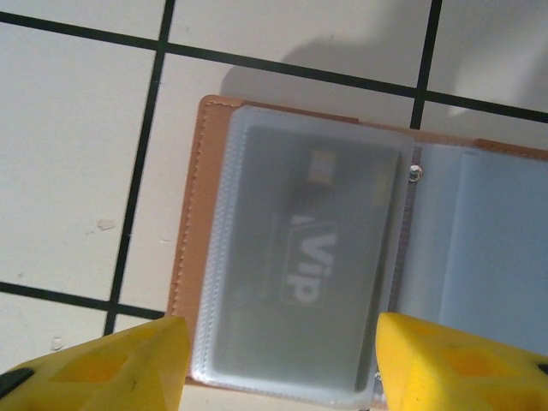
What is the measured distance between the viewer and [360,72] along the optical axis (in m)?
0.127

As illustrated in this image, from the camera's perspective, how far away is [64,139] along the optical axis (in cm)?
12.7

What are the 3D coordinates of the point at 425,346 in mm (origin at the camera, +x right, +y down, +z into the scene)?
(32, 29, 70)

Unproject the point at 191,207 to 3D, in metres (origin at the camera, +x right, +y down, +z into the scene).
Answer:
(-0.030, -0.001, 0.122)

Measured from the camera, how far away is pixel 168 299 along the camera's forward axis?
0.126 m

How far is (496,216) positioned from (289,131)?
8.1 cm

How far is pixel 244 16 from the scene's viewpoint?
0.417 ft

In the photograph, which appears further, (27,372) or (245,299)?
(245,299)

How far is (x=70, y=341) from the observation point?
126mm

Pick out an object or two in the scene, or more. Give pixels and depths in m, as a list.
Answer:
- sleeved credit card (318, 256): 0.116 m
- open card holder (187, 240): 0.122 m

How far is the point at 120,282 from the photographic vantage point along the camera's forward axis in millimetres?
126

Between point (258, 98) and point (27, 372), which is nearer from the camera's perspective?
point (27, 372)

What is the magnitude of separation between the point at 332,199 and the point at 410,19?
7.7cm

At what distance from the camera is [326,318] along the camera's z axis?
117 millimetres

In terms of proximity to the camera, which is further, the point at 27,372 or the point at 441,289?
the point at 441,289

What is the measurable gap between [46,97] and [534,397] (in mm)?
165

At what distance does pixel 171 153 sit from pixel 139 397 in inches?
3.38

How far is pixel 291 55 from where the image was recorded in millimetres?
127
